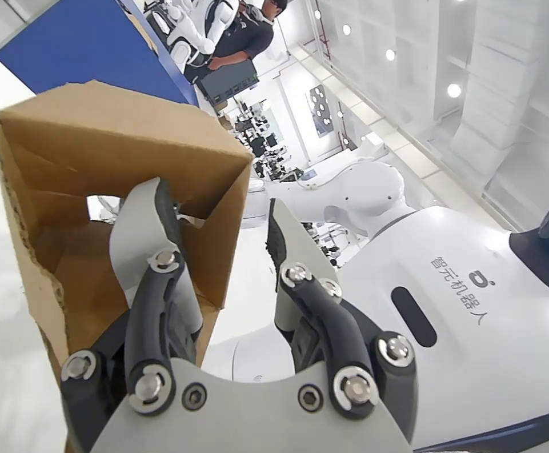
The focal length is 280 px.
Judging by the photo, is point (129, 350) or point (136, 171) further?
point (136, 171)

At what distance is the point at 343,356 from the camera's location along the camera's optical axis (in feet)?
0.230

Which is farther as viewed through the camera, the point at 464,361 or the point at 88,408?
the point at 464,361

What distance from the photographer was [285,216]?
121 millimetres

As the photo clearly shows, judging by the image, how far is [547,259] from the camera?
34.2cm

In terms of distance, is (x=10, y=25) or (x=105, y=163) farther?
(x=10, y=25)

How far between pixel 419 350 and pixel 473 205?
5.323 meters

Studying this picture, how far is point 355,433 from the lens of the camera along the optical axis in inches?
2.26

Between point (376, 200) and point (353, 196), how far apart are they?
1.48 inches

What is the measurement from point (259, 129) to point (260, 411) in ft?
20.642

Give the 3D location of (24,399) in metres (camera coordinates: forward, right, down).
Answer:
(0.267, -0.268, 0.189)

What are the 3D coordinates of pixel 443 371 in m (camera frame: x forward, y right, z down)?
(0.289, 0.170, 0.146)

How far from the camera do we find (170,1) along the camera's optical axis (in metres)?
1.645

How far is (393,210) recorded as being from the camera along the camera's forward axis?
1.547ft

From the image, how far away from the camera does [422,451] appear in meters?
0.321

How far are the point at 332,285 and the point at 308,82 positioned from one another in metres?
6.936

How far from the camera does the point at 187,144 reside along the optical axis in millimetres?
115

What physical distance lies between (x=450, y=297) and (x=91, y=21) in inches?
44.91

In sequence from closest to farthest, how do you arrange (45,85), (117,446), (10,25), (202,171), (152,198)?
(117,446) → (152,198) → (202,171) → (45,85) → (10,25)

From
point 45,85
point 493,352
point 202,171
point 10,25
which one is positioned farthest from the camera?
point 10,25

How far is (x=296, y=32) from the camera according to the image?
6196 mm

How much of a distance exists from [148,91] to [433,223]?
105.6 cm

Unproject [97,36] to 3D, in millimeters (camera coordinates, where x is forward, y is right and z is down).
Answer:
(783, -577, -623)
